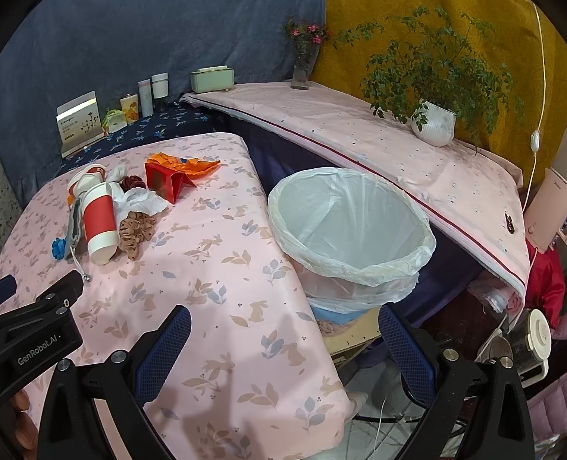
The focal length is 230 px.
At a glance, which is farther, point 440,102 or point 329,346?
point 440,102

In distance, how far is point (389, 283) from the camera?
253 millimetres

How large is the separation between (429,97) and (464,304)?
0.69 meters

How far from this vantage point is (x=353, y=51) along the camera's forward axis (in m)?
0.86

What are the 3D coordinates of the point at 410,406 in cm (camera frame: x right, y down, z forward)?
(54.2, 74.5, 65.4)

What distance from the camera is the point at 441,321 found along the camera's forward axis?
0.49 m

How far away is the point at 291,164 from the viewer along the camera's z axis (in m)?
0.80

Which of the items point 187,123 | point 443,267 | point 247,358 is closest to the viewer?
point 247,358

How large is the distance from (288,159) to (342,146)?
368 millimetres

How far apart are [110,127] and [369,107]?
1139 millimetres

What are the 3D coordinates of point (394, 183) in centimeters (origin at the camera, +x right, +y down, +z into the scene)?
(20.4, -8.8, 38.7)

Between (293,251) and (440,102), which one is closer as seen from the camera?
(293,251)

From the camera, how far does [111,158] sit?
472 mm

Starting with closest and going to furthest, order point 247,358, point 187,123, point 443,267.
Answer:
point 247,358 < point 443,267 < point 187,123

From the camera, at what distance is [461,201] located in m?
0.36

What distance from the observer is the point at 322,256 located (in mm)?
245

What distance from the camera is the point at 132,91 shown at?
2.513 ft

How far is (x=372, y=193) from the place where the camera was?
1.374ft

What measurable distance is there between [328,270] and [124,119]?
106.1 centimetres

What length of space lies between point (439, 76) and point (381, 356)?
40.26 inches

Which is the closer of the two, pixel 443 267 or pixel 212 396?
pixel 212 396

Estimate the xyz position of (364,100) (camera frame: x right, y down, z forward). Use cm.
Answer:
(41.5, -68.4, 101.7)

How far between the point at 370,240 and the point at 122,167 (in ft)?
1.68
